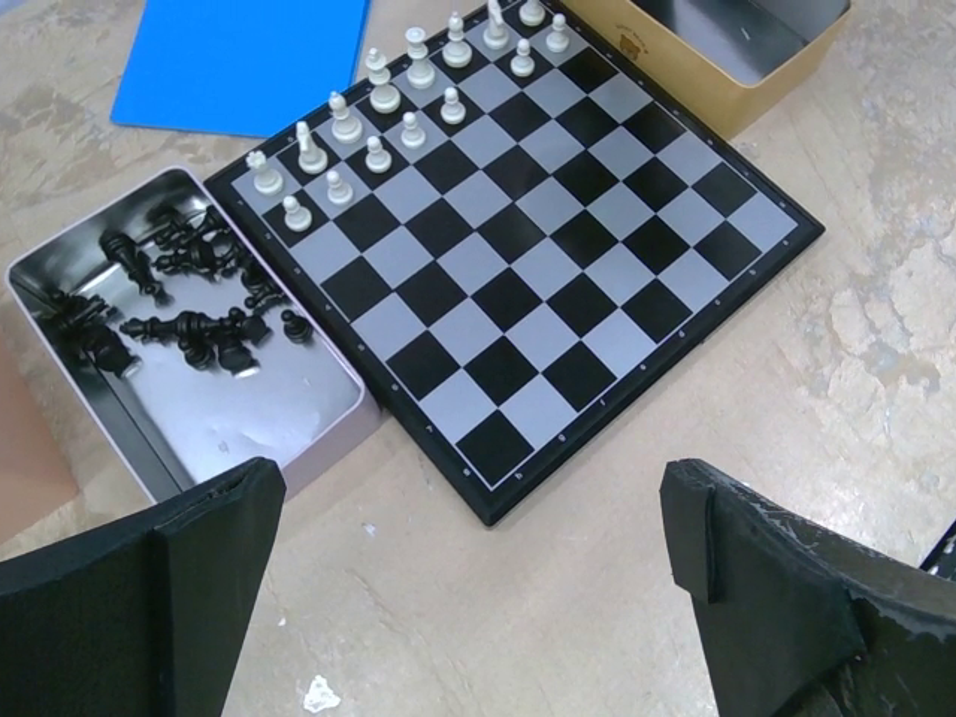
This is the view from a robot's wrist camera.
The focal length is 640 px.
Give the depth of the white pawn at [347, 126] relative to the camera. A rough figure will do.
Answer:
The distance between the lens and the white pawn at [347, 126] is 411 mm.
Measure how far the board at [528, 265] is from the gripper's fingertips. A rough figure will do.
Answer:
The gap between the jaw tips and the board at [528, 265] is about 257 mm.
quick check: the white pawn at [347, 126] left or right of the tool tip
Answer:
Compared with the jaws, the white pawn at [347, 126] is off to the left.
